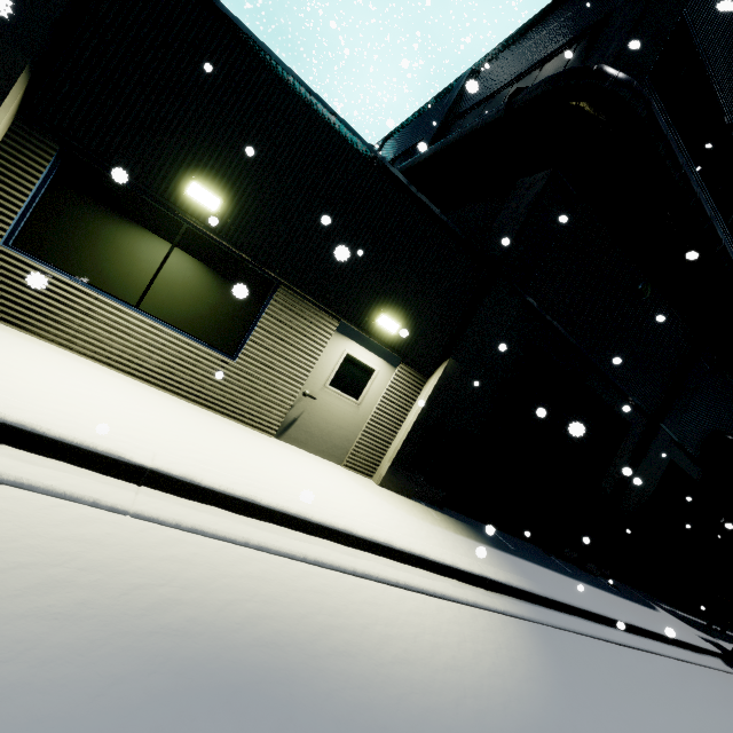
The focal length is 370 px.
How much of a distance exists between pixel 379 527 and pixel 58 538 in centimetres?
349

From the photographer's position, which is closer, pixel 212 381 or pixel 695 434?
pixel 212 381

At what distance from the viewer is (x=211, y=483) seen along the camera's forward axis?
3590mm

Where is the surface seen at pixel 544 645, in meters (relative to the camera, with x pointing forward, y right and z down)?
(5.00, 2.43, 3.80)

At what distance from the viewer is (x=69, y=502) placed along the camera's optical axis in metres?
2.76

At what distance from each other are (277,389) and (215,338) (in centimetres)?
129

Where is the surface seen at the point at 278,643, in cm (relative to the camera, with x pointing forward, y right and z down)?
(259, -62, 195)

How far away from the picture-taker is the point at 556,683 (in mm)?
4168

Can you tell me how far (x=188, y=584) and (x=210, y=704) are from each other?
854 mm

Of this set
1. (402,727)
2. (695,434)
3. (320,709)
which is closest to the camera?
(320,709)

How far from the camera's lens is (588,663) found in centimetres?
522

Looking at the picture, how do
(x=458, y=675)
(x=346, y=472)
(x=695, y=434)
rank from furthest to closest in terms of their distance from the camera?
1. (x=695, y=434)
2. (x=346, y=472)
3. (x=458, y=675)

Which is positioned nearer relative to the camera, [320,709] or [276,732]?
[276,732]

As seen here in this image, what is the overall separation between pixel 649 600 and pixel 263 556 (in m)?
15.2

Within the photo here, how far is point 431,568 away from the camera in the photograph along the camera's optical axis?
502 cm

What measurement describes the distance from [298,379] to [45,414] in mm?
3567

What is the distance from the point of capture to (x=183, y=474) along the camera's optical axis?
3.46 metres

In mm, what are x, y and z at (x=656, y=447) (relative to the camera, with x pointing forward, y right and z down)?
(11125, 8813, 2451)

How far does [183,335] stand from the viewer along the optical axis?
5.53 m

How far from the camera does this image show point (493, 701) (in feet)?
10.6

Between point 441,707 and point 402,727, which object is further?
point 441,707

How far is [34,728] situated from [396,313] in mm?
6219

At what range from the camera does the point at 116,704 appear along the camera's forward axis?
1.72 metres
